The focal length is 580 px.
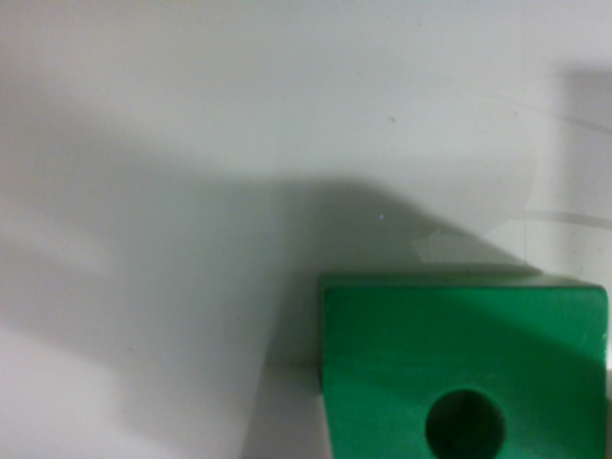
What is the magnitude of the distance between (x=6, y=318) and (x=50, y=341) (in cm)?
1.3

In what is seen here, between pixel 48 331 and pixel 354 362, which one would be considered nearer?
pixel 354 362

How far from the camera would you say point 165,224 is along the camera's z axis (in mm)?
152

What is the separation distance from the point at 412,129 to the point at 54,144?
0.092m

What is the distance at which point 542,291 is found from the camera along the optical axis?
0.400 ft

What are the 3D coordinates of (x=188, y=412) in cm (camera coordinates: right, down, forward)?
(-3.1, 4.8, 15.3)

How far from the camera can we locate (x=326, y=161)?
0.499 ft

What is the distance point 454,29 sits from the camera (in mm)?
152

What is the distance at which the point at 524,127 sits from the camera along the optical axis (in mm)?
153

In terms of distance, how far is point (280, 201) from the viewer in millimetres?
152

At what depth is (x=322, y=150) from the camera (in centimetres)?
15.2

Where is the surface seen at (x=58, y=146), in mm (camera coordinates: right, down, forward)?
(-63, -21, 150)

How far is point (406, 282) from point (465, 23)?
0.229 ft

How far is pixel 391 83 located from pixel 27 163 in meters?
0.095

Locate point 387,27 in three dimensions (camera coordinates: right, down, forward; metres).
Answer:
(0.021, -0.051, 0.151)

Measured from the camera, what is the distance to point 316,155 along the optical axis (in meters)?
0.152

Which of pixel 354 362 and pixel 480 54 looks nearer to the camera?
pixel 354 362

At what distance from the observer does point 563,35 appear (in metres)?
0.152

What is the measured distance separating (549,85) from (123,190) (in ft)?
0.371
